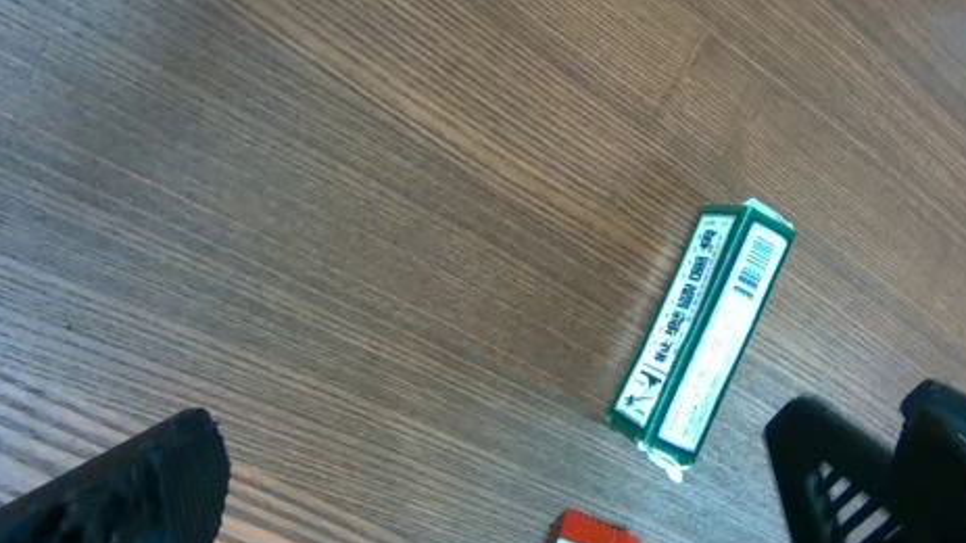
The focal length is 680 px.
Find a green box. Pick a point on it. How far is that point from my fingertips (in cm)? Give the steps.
Where the fingertips would meet: pixel (558, 446), depth ≈ 9.5 cm
Green box: pixel (662, 412), depth ≈ 23.5 cm
Forward = object depth - fingertip depth = 23.5 - 9.5 = 14.0 cm
Right of the fingertips ≈ 3.5 cm
Down from the fingertips ≈ 3.8 cm
Straight-line distance = √(forward² + right² + down²) = √(14.0² + 3.5² + 3.8²) = 14.9 cm
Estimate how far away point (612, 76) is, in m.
0.261
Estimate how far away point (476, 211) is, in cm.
24.2
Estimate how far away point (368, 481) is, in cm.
22.9
